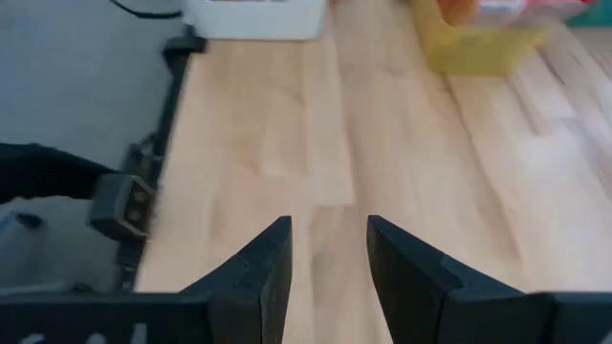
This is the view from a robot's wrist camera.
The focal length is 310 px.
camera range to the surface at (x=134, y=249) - 27 cm
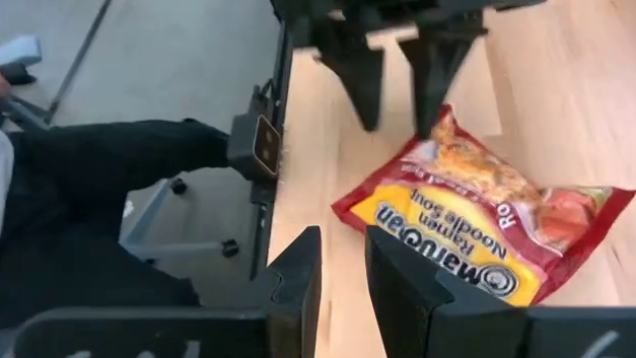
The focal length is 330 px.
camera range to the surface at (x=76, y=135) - 74 cm
